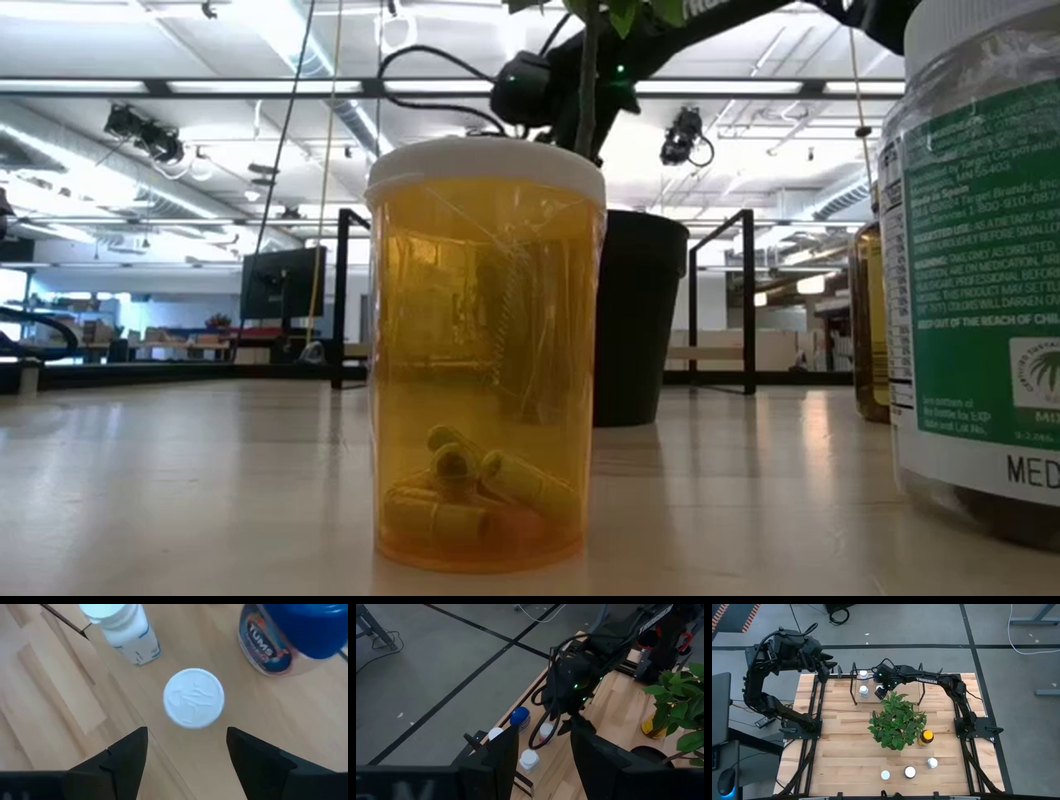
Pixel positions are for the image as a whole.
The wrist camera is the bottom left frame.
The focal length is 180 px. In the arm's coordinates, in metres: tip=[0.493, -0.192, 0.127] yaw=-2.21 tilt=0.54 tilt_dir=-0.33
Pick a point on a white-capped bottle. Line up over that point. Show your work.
White-capped bottle: at (193, 698)
Spot straight below the gripper: (190, 732)
Offset right in the picture ~ 0.002 m
Offset up in the picture ~ 0.021 m
Picture right, in the arm's axes = (cos(yaw), sin(yaw)) = (cos(-2.21), sin(-2.21)) = (-0.597, -0.803)
Picture up, in the arm's axes = (-sin(yaw), cos(yaw)) = (0.803, -0.597)
Move = offset right * picture right + offset up * picture up = 0.002 * (-0.597, -0.803) + 0.021 * (0.803, -0.597) = (0.016, -0.014) m
New position = tip + move = (0.493, -0.192) + (0.016, -0.014) = (0.509, -0.206) m
Length of the move = sqrt(0.016**2 + (-0.014)**2) = 0.021 m
Lined up before moving (within 0.02 m)? 0.021 >= 0.02, so no
